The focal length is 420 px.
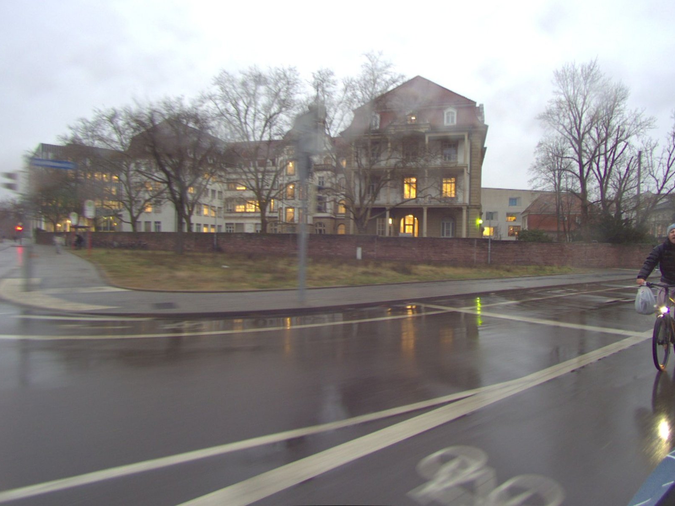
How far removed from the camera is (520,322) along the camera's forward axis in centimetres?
898

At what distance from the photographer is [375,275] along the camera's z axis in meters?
17.9

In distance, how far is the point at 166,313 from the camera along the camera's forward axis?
366 inches

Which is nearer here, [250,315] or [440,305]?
[250,315]

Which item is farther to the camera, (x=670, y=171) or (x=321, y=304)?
(x=670, y=171)

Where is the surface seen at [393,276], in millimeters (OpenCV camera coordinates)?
(2400, 982, 17803)

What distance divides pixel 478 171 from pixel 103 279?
145 ft

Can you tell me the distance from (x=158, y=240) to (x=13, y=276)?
39.8m

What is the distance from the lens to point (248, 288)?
507 inches

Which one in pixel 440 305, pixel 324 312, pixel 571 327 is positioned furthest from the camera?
pixel 440 305

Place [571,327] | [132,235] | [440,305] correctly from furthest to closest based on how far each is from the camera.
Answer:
[132,235], [440,305], [571,327]

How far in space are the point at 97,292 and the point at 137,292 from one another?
1052mm

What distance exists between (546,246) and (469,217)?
1323 centimetres

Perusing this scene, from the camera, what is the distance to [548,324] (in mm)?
8970

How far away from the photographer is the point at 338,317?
9.50m

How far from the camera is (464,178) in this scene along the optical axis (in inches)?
1974

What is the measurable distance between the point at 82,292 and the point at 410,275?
12.4 m

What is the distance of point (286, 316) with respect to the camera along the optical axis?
9408 millimetres

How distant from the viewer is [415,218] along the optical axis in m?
52.0

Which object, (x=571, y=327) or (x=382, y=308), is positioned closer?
(x=571, y=327)

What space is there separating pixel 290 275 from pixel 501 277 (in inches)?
443

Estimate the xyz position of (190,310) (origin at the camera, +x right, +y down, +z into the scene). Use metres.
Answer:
(-3.30, 1.24, 9.48)

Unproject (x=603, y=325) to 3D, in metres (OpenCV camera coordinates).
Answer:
(5.61, 1.47, 8.75)
